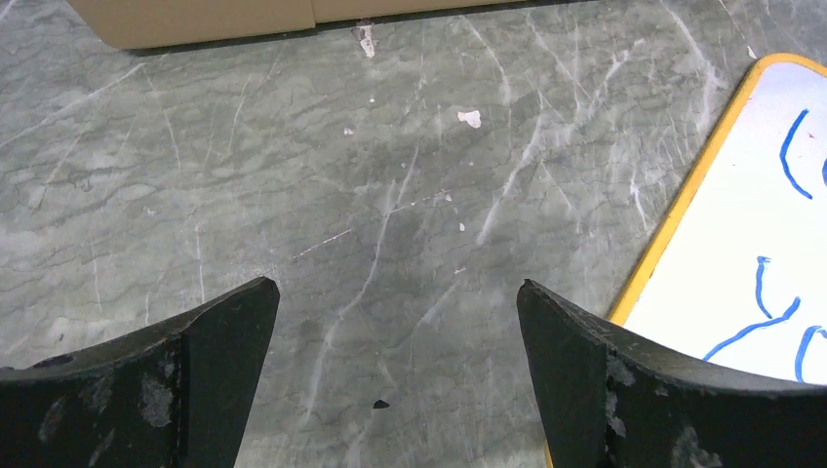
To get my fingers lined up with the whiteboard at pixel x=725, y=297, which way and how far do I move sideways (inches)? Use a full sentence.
The horizontal offset in the image from the tool tip to the whiteboard at pixel x=725, y=297 is 6 inches right.
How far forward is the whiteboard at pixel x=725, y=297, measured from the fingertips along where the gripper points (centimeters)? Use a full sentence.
Along the tool axis, the whiteboard at pixel x=725, y=297 sits beyond the tool tip by 2 centimeters.
